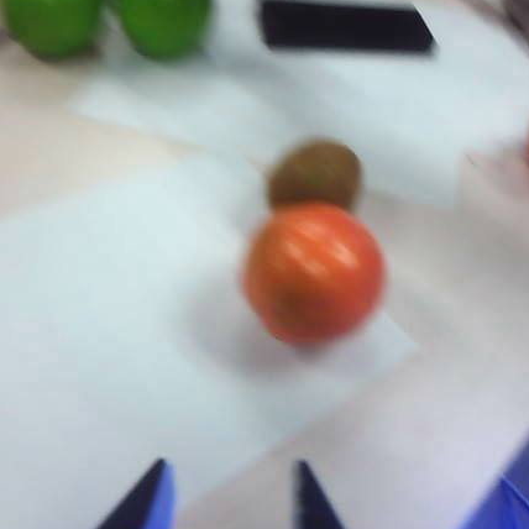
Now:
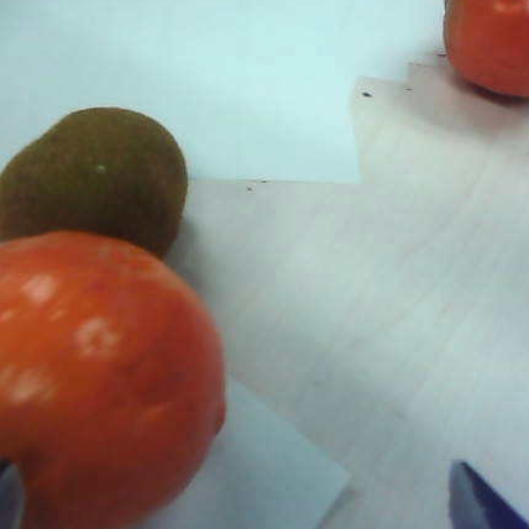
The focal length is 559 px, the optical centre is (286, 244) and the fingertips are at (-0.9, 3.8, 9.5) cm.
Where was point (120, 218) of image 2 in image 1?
[335, 199]
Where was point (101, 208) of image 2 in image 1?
[327, 192]
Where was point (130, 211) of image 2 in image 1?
[339, 197]
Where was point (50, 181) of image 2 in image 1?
[306, 174]
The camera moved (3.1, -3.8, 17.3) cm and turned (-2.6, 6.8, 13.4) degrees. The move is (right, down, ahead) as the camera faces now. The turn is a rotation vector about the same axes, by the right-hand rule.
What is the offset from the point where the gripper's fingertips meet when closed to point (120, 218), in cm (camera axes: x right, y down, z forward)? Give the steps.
In image 1: (335, 199)
Lens distortion: small
Corrected for the turn = (335, 199) rotated by (2.6, -6.8, -13.4) degrees = (254, 171)
Shift in x = 254 - 120 = 134 px
Pixels from centre = 254 - 286 = -32 px
Depth = (focal length × move right - pixels from centre × move ahead) / shift = (559 × 3.1 - (-32) × 17.3) / 134 = (1732.9 - (-553.6)) / 134 = 2286.5 / 134 = 17.1 cm
Right of the camera = (x - centre x) × depth / focal length = (120 - 286) × 17.1 / 559 = -5.1 cm
Down from the camera = (y - centre y) × depth / focal length = (218 - 244) × 17.1 / 559 = -0.8 cm
Offset = (right, down, depth) - fingertips = (-5.1, -0.8, 17.1) - (-0.9, 3.8, 9.5) = (-4.2, -4.6, 7.6) cm
Is that point where the fingertips would close? no
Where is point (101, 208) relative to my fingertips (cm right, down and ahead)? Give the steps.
In image 1: (327, 192)
Lens distortion: small
Corrected for the turn = (327, 192) rotated by (2.6, -6.8, -13.4) degrees = (245, 166)
Shift in x = 245 - 101 = 144 px
Pixels from centre = 245 - 286 = -41 px
Depth = (focal length × move right - pixels from centre × move ahead) / shift = (559 × 3.1 - (-41) × 17.3) / 144 = (1732.9 - (-709.3)) / 144 = 2442.2 / 144 = 17.0 cm
Right of the camera = (x - centre x) × depth / focal length = (101 - 286) × 17.0 / 559 = -5.6 cm
Down from the camera = (y - centre y) × depth / focal length = (208 - 244) × 17.0 / 559 = -1.1 cm
Offset = (right, down, depth) - fingertips = (-5.6, -1.1, 17.0) - (-0.9, 3.8, 9.5) = (-4.7, -4.9, 7.5) cm
Is that point where the fingertips would close? no
